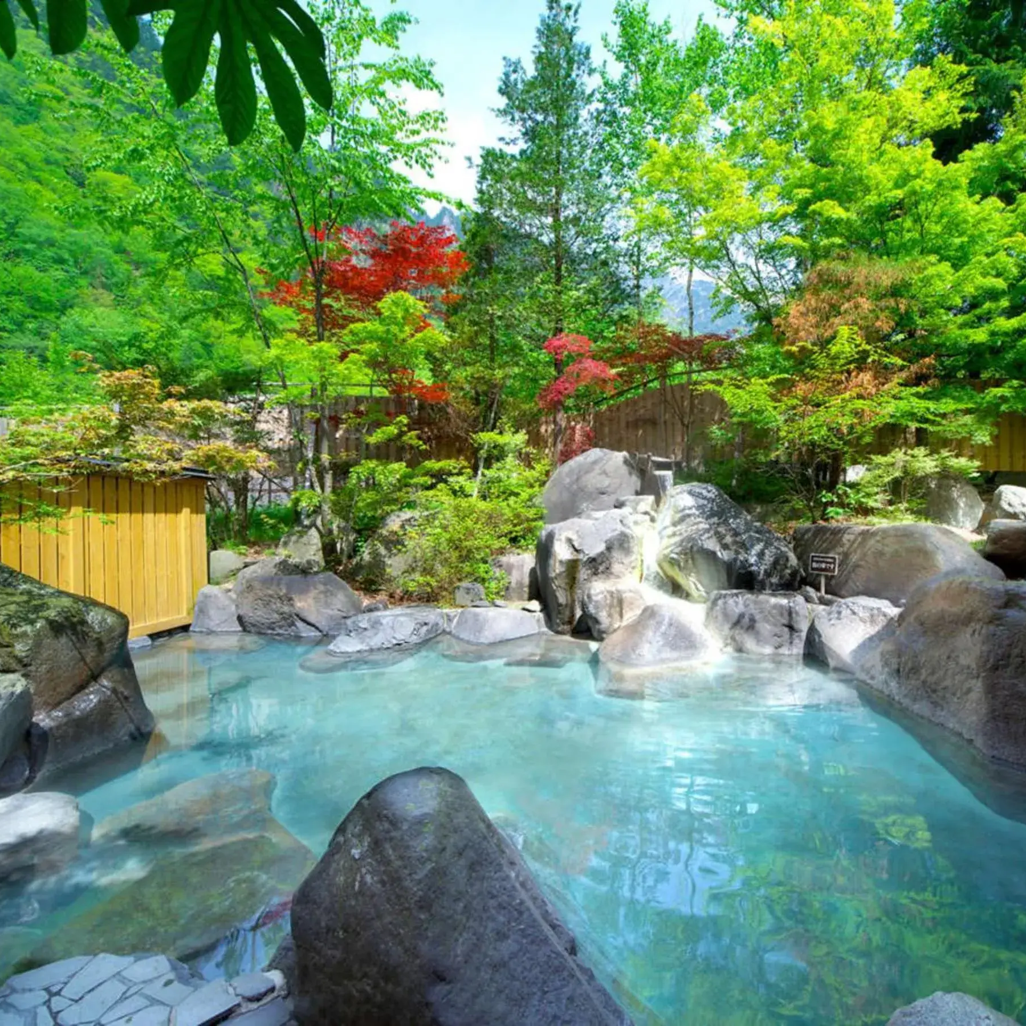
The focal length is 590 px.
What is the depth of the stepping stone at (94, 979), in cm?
214.6
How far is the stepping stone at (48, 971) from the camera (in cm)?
212.7
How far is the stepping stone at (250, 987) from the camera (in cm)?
208.4
